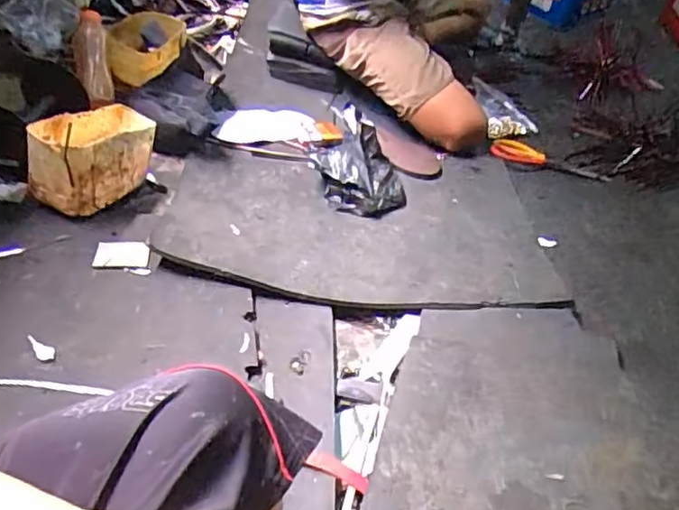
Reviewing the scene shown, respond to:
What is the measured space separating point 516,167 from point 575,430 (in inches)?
25.52

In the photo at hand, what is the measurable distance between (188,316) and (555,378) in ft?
1.426

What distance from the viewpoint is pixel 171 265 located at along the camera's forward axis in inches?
31.83

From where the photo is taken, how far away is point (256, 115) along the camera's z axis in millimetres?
1172

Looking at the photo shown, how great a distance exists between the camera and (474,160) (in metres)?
1.173

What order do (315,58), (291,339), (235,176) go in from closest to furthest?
(291,339) < (235,176) < (315,58)

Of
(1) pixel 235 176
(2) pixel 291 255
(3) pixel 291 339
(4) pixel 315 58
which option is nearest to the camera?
(3) pixel 291 339

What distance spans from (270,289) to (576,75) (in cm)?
109.2

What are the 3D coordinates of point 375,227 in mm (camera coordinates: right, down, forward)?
(59, -46, 1006)

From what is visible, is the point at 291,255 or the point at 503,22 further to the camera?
the point at 503,22

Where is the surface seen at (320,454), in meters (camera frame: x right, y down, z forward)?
(-0.020, 0.203, 0.622)

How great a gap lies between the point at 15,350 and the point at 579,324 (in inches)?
27.09

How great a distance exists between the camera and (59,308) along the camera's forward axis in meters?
0.712

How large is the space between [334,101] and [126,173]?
54.6 cm

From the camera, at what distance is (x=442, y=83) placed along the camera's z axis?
1198mm

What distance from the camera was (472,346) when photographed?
746 mm

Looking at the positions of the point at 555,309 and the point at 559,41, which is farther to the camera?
the point at 559,41

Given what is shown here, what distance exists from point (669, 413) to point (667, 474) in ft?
0.222

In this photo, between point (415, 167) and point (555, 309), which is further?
point (415, 167)

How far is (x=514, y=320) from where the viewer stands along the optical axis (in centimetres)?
78.6

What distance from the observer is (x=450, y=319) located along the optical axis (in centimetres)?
80.7

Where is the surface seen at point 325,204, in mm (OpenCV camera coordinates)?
(-23, -85, 1023)

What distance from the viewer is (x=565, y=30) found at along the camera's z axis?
1.492 metres
